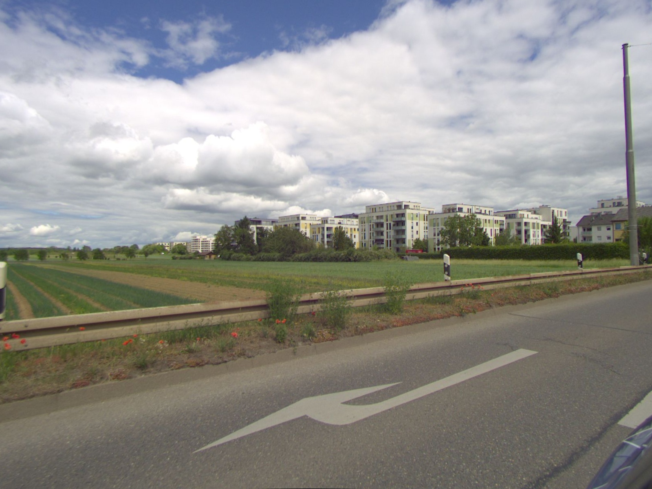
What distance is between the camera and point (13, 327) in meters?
14.7

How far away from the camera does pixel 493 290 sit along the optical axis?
9.95m

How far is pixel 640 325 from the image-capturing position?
7623 millimetres

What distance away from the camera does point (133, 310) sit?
59.8 ft

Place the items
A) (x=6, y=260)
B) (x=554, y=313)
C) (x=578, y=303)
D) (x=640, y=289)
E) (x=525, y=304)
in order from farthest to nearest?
1. (x=640, y=289)
2. (x=578, y=303)
3. (x=525, y=304)
4. (x=554, y=313)
5. (x=6, y=260)

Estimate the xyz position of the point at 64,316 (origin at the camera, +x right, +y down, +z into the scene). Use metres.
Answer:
(-11.07, 2.94, 16.76)

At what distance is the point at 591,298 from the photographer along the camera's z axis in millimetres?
11528

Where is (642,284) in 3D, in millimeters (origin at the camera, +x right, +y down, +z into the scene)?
(11781, 1429, 15557)

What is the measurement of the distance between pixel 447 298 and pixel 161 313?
14752mm

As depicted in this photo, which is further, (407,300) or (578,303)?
(578,303)

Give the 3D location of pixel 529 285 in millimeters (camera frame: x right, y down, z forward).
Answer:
(5420, 1052, 11065)

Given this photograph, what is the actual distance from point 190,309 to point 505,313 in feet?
45.8

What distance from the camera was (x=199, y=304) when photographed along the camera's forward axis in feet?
66.0

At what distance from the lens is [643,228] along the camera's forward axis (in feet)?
72.2

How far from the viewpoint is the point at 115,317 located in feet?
53.8

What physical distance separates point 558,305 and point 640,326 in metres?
2.43

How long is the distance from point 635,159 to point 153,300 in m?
24.4

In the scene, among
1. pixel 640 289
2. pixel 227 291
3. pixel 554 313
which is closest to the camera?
pixel 554 313

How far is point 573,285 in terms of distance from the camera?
39.5ft

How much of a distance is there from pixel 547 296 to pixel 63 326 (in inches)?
625

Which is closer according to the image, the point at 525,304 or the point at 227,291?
the point at 525,304

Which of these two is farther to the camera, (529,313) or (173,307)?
(173,307)

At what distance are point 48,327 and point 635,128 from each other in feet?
82.8
